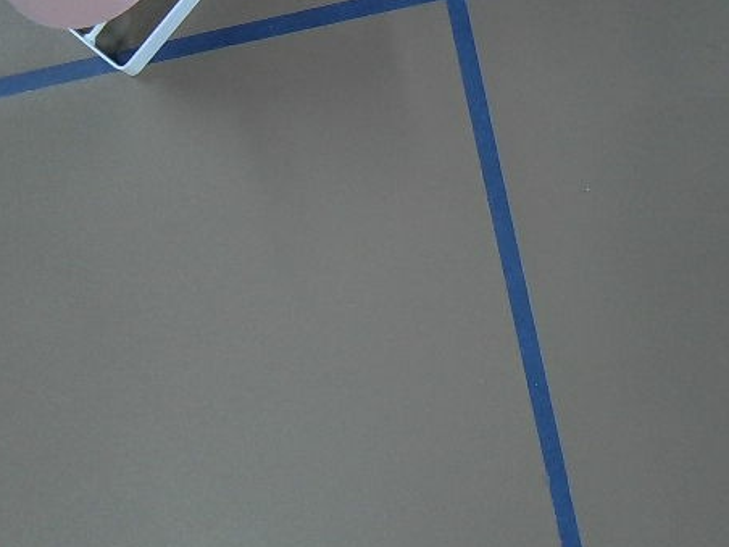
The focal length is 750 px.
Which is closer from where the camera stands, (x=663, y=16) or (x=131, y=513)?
(x=663, y=16)

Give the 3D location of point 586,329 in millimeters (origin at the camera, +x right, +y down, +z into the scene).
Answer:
(111, 28, 371)

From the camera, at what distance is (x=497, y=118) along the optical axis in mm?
373

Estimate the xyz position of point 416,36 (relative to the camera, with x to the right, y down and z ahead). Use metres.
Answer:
(0.027, -0.121, 0.376)

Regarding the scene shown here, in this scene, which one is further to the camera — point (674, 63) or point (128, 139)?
point (128, 139)

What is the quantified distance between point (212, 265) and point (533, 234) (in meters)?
0.164

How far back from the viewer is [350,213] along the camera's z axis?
0.382 m

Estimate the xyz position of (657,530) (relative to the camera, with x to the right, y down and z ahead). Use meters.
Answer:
(0.146, 0.128, 0.370)

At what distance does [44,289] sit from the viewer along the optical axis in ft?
1.315

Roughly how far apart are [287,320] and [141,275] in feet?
0.259

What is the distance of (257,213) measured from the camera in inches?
15.26

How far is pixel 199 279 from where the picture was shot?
392mm

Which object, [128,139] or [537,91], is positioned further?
[128,139]

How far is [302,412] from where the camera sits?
0.388m

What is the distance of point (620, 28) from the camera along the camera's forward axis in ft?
1.195

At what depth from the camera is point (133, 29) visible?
38.7cm

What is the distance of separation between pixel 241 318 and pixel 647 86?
0.778 ft

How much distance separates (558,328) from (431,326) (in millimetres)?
64

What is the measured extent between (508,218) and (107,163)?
0.208 metres

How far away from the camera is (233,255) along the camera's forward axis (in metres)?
0.390

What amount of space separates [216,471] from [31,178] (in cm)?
17.9
